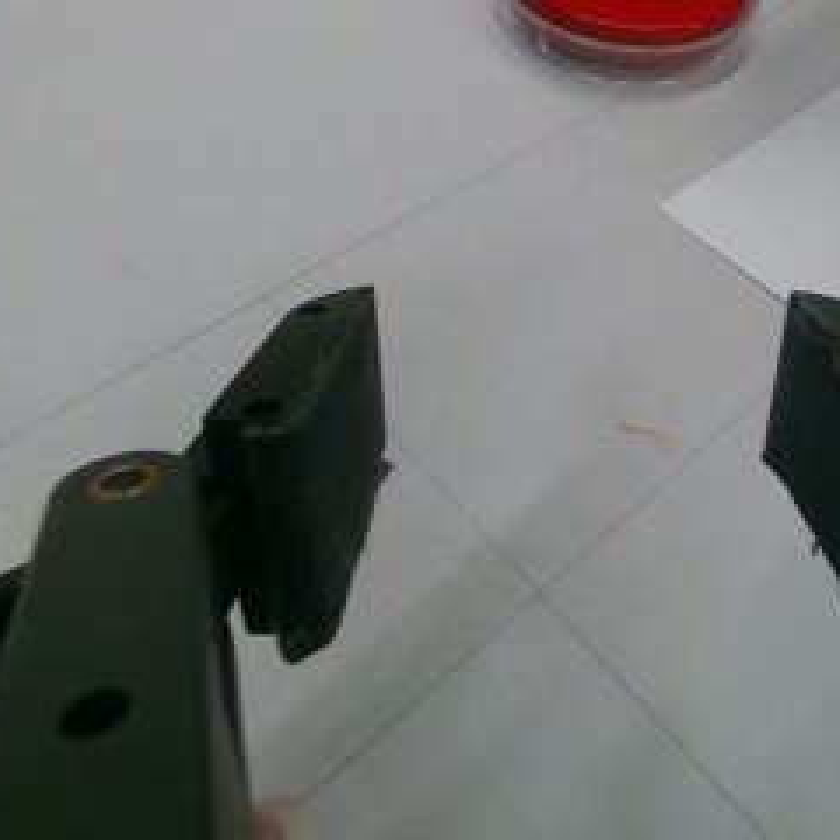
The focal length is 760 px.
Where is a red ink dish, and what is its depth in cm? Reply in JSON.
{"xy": [624, 40], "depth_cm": 21.3}
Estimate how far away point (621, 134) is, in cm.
21.1
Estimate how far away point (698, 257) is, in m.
0.188
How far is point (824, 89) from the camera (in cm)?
22.8
